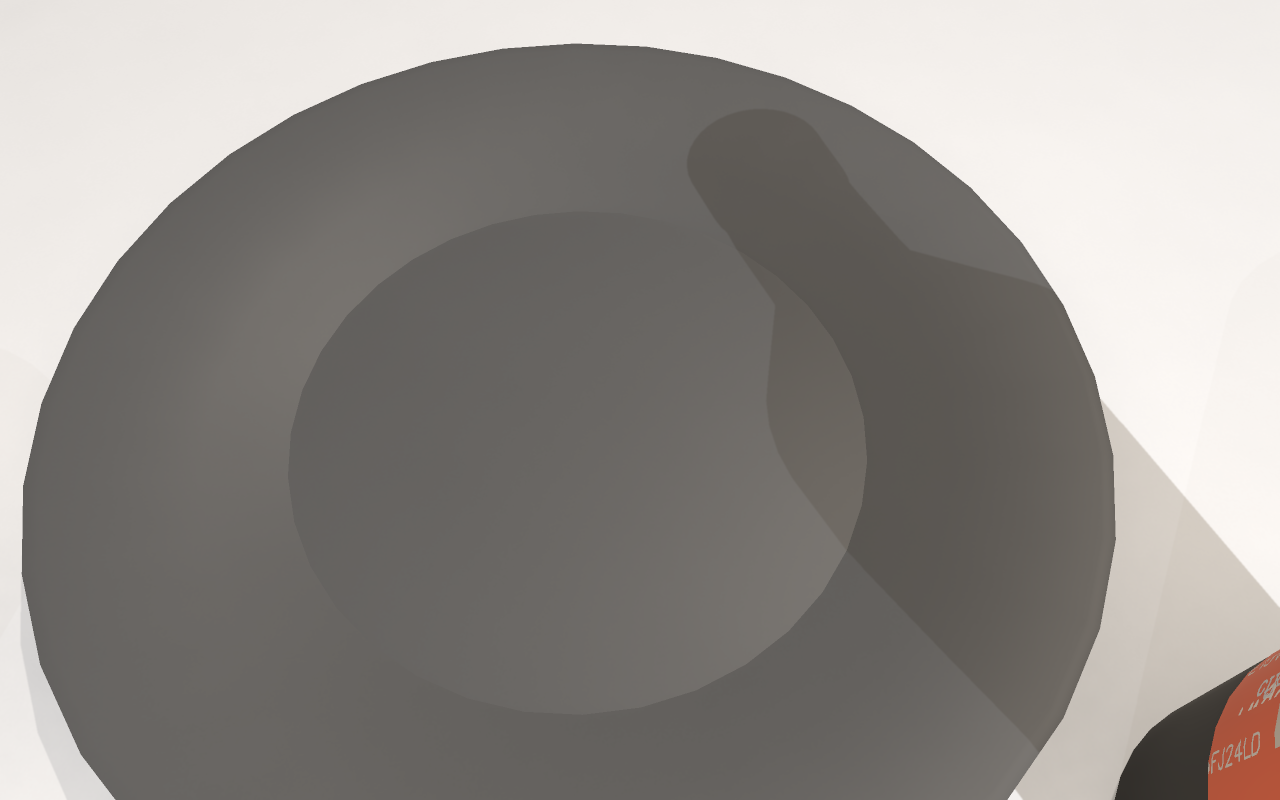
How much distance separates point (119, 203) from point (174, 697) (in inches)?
6.24

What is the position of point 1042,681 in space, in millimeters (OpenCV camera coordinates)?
(81, 56, 201)

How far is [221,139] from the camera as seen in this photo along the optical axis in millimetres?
305

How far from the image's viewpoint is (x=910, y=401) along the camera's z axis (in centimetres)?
25.0

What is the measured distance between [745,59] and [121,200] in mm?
196

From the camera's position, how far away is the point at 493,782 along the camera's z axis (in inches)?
7.83

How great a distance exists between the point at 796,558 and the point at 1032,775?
6.6cm

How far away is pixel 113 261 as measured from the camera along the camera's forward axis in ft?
0.917

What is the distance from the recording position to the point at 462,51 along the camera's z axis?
32.8 cm

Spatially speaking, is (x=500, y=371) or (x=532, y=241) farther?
(x=532, y=241)

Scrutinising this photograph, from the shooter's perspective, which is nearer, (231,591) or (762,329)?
(231,591)

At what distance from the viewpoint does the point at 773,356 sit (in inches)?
10.26

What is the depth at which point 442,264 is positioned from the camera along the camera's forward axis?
275 millimetres

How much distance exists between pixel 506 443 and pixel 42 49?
21.9cm

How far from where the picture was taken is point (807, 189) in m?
0.281

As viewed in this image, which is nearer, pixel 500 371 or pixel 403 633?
pixel 403 633

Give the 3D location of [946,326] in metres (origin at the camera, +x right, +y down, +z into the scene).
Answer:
(0.078, -0.019, 0.256)

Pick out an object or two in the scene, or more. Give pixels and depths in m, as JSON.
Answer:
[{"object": "plate", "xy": [570, 457], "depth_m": 0.244}]
